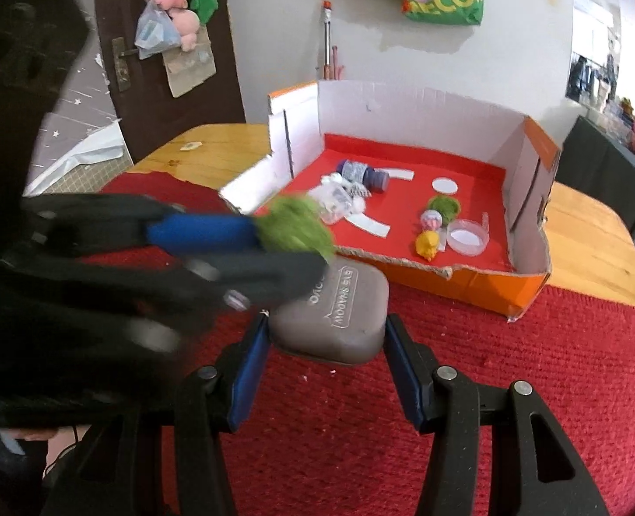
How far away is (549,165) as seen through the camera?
14.3cm

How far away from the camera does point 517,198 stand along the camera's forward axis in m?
0.23

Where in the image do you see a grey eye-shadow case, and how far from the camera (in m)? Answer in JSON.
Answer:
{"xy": [334, 316], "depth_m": 0.103}

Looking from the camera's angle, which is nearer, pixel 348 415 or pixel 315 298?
pixel 315 298

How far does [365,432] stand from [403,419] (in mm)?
24

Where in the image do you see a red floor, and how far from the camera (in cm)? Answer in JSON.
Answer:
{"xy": [415, 200], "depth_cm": 27.9}

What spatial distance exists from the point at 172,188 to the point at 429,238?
35.4 centimetres

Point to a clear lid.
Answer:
[467,237]

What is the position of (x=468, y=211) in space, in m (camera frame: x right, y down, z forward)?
(0.163, -0.050, 0.256)

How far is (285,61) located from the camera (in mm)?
1158

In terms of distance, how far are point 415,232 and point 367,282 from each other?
5.80 inches

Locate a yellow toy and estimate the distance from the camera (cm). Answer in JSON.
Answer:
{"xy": [428, 244], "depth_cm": 20.2}

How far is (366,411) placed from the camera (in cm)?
14.2

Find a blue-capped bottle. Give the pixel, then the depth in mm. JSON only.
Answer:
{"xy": [364, 176], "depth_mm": 280}

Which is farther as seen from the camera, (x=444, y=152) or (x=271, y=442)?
(x=444, y=152)

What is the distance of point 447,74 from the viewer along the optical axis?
34.62 inches

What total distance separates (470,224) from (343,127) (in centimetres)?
21.6

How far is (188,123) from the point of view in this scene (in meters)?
1.16

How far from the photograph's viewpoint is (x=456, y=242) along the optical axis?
21.5cm

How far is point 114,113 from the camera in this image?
0.74 metres

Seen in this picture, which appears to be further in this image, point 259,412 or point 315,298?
point 259,412

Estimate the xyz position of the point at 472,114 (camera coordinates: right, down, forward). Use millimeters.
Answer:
(181, -167, 247)
